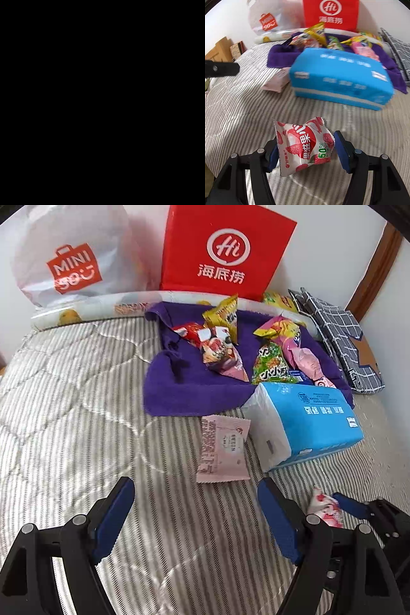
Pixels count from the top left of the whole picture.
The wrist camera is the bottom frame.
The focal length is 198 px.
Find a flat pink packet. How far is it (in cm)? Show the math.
Pixel: (222, 449)
Edges: (201, 449), (244, 449)
Size in pixels = 244 − 201 = 43 px
Real size ≈ 4.4 cm
Depth = focal length × real size / size in pixels = 198 × 4.4 / 43 = 20.3 cm
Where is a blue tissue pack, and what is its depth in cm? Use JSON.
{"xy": [305, 422], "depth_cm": 17.9}
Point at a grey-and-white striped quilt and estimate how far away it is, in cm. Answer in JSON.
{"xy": [71, 403], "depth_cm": 20.7}
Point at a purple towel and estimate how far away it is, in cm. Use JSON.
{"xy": [167, 388], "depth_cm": 19.8}
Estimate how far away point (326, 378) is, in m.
0.292
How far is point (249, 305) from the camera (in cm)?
33.2
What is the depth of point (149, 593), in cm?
12.7
